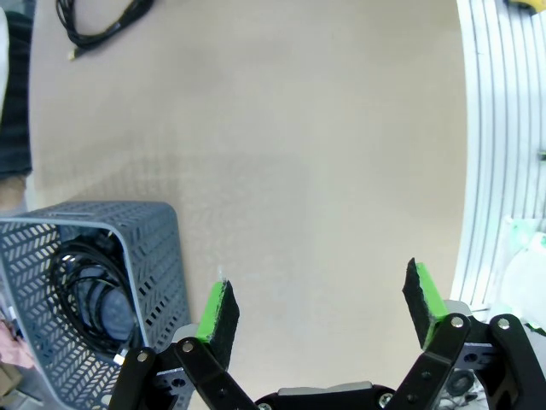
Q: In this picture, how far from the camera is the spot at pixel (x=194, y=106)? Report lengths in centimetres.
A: Roughly 32.6 centimetres.
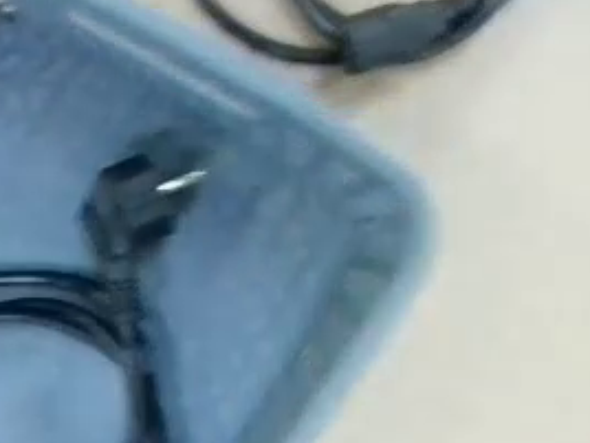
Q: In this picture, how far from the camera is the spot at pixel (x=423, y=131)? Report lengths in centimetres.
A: Roughly 35.0 centimetres.
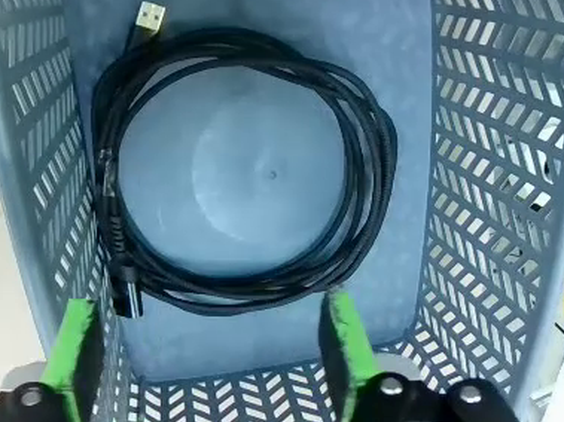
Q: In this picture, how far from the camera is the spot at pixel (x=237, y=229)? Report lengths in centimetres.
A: Roughly 31.2 centimetres.
